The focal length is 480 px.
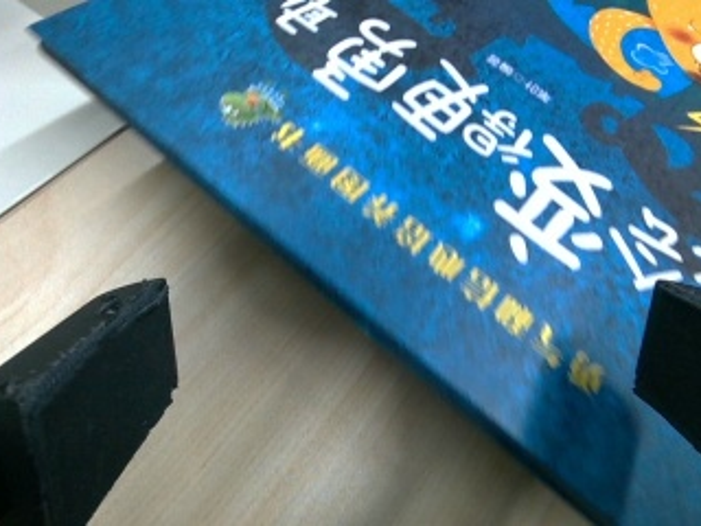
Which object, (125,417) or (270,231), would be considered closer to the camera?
(125,417)

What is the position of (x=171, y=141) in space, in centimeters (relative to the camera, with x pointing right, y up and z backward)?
(-4.1, 2.8, -11.2)

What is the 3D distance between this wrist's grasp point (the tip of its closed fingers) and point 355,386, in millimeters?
39

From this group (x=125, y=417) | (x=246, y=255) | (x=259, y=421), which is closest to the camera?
(x=125, y=417)

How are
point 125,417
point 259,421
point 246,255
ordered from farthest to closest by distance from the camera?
point 246,255 → point 259,421 → point 125,417

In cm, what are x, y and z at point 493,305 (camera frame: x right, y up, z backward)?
(3.1, -0.9, -10.1)

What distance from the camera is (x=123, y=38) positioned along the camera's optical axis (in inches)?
5.01

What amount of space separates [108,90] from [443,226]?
88mm

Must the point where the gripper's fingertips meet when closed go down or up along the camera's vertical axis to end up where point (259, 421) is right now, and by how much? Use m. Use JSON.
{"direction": "down", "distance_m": 0.036}

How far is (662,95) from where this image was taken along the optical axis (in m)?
0.148

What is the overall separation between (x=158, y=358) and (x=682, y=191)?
136mm

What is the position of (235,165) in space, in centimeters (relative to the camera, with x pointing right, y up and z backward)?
(-2.6, 2.2, -11.0)

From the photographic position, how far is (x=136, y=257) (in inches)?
5.66

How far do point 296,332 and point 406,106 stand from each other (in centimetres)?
7.1

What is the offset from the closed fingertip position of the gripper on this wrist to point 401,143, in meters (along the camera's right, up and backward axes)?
(0.000, 0.038, -0.007)

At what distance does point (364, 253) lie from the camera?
0.103 metres

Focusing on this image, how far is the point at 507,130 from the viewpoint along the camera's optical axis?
12.8 centimetres

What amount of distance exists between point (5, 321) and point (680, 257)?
176mm

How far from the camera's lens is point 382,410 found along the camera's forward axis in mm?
137

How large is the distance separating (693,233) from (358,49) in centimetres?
10.3

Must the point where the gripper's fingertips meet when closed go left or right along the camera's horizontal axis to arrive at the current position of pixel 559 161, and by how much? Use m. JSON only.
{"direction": "right", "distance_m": 0.043}

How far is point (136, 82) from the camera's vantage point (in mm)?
120

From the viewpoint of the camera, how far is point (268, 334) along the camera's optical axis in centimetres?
14.0

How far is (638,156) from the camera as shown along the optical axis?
131mm

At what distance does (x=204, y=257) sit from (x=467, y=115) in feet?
0.289

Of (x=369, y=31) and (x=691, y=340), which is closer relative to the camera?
(x=691, y=340)

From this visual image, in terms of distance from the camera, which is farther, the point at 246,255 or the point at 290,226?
the point at 246,255
